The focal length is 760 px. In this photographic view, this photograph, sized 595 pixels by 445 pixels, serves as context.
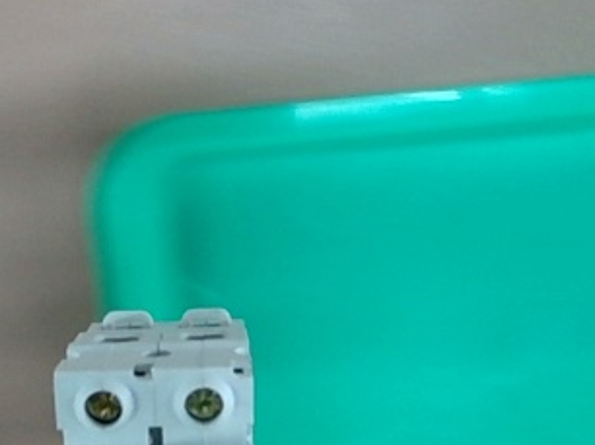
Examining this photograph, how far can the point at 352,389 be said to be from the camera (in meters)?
0.34

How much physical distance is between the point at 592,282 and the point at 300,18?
17.1cm

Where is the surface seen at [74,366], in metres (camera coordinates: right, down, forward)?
(-0.042, 0.027, 0.138)

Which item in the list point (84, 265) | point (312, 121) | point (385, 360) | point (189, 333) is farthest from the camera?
point (385, 360)

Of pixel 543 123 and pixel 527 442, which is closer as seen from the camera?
pixel 543 123

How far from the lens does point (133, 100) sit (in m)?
0.30

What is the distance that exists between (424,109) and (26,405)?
0.703 feet

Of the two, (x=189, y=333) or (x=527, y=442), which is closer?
(x=189, y=333)

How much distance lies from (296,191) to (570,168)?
0.12m

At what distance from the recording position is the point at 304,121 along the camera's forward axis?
0.29 m

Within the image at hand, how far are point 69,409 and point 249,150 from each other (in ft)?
0.59

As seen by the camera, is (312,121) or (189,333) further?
(312,121)

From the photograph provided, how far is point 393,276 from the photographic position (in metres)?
0.33

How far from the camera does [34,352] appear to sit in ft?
1.06

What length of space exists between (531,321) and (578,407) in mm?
49

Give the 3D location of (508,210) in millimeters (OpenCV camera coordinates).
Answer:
(89, -5, 331)

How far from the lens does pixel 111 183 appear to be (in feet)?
0.94

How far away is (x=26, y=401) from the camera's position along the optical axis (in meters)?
0.33

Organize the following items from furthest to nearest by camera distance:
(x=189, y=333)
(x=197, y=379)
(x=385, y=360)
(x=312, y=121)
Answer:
(x=385, y=360) > (x=312, y=121) > (x=189, y=333) > (x=197, y=379)

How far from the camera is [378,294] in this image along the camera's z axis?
0.33 m

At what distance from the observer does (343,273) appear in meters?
0.33

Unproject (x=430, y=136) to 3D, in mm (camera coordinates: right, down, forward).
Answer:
(53, -35, 316)

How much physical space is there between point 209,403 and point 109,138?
0.19m
